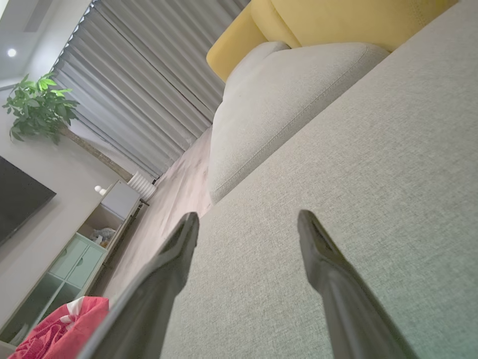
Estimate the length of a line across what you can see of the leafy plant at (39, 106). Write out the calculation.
Real span ≈ 73.3 cm
Endpoints: (37, 137), (43, 75)
Apparent span = √((43 - 37)² + (137 - 75)²) = 62 px
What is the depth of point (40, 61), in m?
3.146
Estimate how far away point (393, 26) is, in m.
0.485
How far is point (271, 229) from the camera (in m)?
0.263
